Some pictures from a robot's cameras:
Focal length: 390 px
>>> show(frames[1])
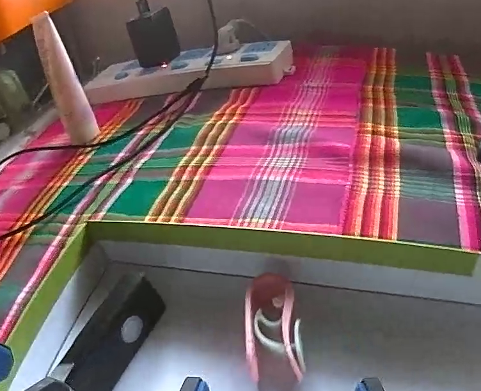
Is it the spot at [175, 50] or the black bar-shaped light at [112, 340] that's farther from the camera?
The spot at [175, 50].
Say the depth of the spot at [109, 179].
0.316 m.
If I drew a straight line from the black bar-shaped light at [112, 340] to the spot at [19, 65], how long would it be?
0.493 m.
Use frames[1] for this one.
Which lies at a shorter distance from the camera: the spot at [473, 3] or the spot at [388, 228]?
The spot at [388, 228].
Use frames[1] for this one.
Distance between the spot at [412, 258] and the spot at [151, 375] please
0.130 m.
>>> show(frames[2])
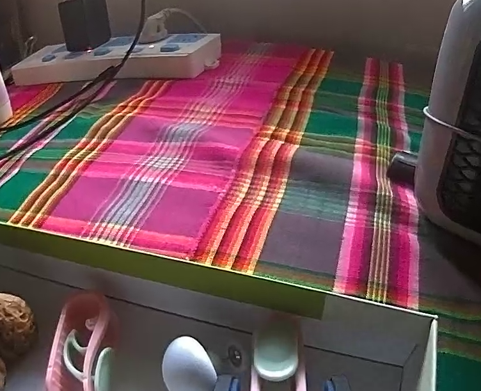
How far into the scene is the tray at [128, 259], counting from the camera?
0.144 m.
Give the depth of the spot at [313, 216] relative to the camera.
0.204 m.
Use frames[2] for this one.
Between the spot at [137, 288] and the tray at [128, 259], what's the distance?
0.015 m.
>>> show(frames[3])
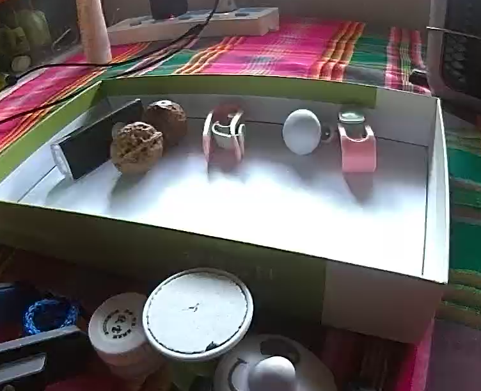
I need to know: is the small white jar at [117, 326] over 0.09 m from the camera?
Yes.
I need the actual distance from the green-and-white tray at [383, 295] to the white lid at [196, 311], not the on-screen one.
0.058 m.
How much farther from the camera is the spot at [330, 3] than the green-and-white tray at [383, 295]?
0.449 m.
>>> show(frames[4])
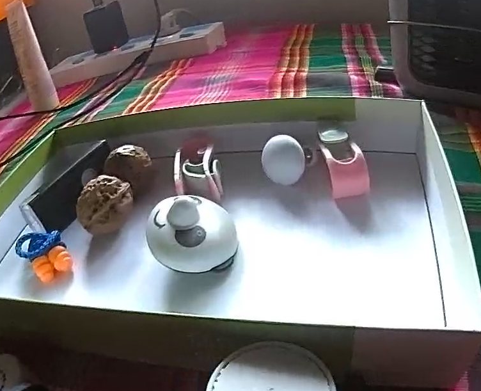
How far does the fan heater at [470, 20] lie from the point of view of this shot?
0.221 m.
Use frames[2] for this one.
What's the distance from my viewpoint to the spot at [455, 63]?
0.146 m.
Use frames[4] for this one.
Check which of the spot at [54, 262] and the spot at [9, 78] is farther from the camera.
The spot at [9, 78].
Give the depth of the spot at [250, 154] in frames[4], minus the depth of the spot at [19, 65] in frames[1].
-0.249 m.
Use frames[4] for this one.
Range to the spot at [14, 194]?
0.223 m.
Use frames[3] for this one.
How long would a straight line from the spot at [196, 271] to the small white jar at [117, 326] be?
0.034 m.
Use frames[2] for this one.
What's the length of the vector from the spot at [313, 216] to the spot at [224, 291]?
0.084 m.
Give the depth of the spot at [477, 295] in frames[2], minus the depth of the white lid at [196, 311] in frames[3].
0.044 m.
